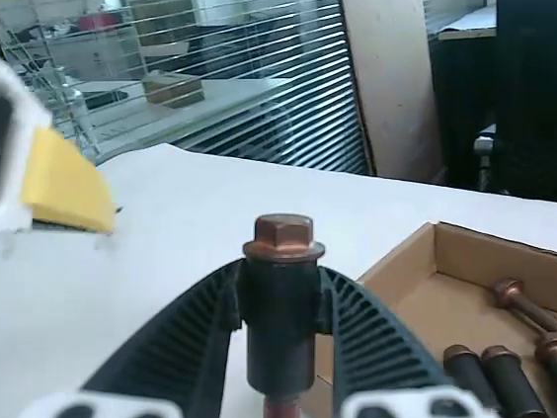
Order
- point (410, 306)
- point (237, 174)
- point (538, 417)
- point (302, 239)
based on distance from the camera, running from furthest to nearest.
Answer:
1. point (237, 174)
2. point (410, 306)
3. point (538, 417)
4. point (302, 239)

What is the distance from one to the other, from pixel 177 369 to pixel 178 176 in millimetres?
551

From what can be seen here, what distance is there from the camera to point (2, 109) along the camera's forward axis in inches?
5.03

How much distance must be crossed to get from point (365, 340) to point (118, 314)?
1.000 feet

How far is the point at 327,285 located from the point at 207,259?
0.303 metres

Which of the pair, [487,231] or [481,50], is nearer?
[487,231]

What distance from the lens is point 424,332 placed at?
286 mm

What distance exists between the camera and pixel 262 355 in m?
0.124

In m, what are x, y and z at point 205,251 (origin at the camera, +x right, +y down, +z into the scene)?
(-0.069, 0.040, 0.426)

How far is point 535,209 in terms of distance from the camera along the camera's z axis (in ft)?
1.322

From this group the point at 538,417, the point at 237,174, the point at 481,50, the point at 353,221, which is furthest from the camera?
the point at 481,50

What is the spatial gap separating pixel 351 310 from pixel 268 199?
0.410 metres

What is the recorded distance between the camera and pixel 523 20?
66.4 cm

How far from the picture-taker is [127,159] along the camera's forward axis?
724 millimetres

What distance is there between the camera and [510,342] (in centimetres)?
27.1

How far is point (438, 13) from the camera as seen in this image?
1.664 metres

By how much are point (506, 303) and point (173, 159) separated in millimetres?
527

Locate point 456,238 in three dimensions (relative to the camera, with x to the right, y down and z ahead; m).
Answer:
(0.127, 0.021, 0.313)

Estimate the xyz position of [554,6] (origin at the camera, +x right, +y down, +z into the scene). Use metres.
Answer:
(0.397, -0.291, 0.625)

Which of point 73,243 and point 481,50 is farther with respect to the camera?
point 481,50

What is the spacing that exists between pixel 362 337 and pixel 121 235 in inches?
16.97

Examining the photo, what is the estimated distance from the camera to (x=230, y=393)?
27.1 centimetres
